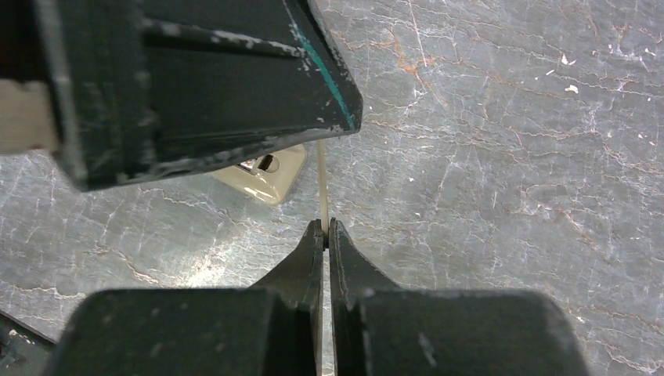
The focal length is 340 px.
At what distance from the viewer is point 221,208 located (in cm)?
24.5

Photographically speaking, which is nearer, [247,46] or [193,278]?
[247,46]

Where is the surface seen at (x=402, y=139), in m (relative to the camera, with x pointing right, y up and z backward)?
(0.055, 0.037, -0.259)

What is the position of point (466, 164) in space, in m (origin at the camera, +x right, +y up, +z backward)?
(0.104, 0.018, -0.259)

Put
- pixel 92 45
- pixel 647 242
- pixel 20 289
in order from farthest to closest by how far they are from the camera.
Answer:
pixel 647 242 → pixel 20 289 → pixel 92 45

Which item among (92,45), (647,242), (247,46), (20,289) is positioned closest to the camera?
(92,45)

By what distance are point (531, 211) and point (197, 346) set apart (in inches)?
11.03

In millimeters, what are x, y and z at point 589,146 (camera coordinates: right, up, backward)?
(206, 33, -267)

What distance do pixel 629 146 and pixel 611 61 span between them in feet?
0.24

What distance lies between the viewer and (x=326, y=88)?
3.82 inches

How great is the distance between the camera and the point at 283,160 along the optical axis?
0.753 feet

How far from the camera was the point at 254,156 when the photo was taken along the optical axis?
3.02 inches

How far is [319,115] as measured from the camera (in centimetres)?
9.7

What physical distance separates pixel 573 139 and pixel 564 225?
70 mm

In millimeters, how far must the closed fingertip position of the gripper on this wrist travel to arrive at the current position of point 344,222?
99

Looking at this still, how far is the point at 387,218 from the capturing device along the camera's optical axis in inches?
9.85

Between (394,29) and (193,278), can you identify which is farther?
(394,29)

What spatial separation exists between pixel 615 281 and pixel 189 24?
1.064 feet

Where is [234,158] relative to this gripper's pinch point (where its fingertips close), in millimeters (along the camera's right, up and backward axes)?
(-19, 24, 79)

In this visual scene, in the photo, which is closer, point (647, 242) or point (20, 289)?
point (20, 289)

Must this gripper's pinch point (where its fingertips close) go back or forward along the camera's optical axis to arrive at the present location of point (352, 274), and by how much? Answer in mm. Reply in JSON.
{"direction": "back", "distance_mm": 64}

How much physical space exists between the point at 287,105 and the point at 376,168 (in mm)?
174

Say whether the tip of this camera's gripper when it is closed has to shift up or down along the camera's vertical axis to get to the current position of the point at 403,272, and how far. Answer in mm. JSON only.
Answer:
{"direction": "down", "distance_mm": 44}

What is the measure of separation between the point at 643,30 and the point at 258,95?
14.33 inches

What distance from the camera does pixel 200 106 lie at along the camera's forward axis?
67 millimetres

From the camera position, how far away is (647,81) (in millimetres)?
277

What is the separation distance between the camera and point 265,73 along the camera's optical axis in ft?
0.26
